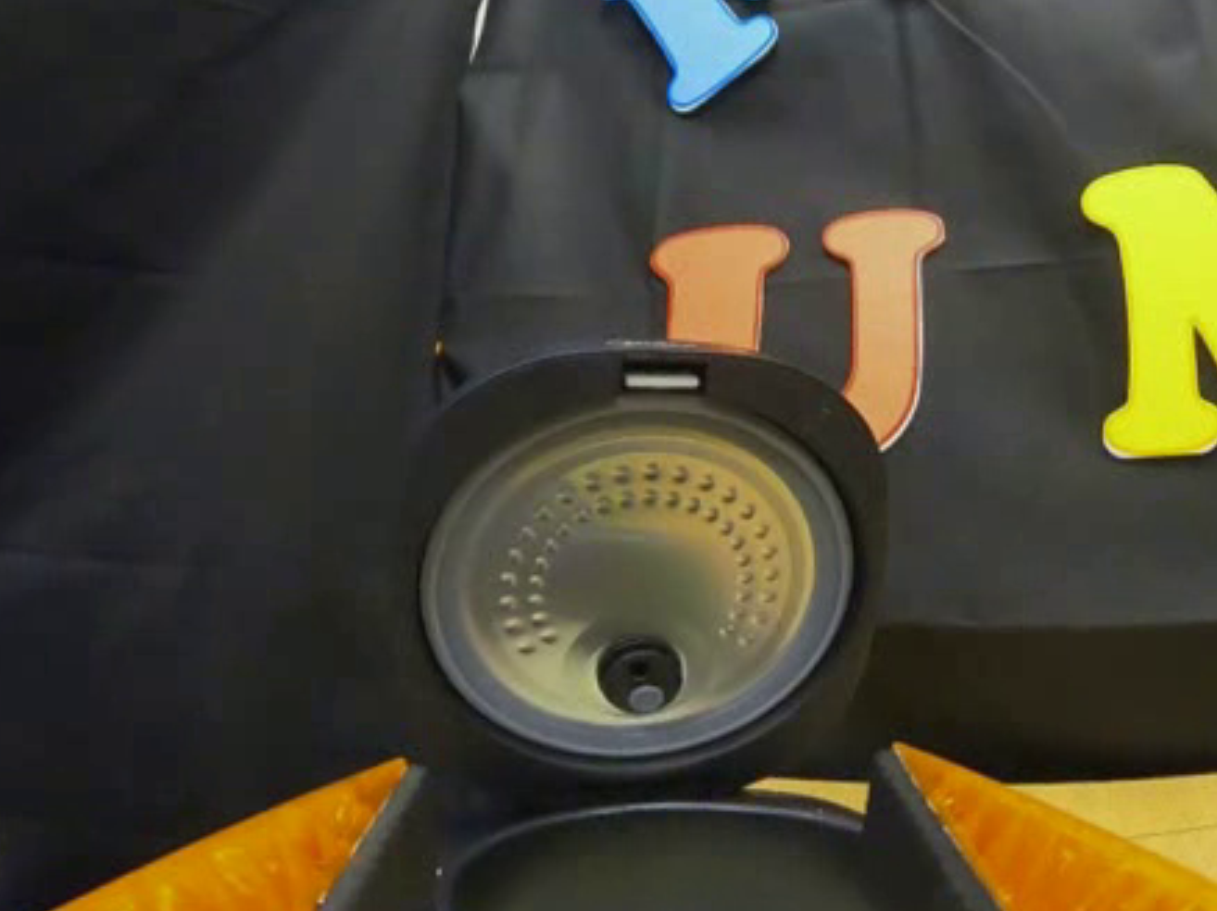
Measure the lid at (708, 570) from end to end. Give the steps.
Real span ≈ 20.7 cm
Edge pixels: (401, 570), (876, 570)
Span in pixels = 876 - 401 = 475 px
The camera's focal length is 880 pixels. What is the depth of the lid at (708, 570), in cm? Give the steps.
Depth = focal length × real span / span in pixels = 880 × 20.7 / 475 = 38.3 cm
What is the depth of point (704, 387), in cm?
33.8
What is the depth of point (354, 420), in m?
0.957
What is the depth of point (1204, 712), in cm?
62.3
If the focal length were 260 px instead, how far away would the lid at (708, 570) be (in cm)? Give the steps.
Depth = focal length × real span / span in pixels = 260 × 20.7 / 475 = 11.3 cm
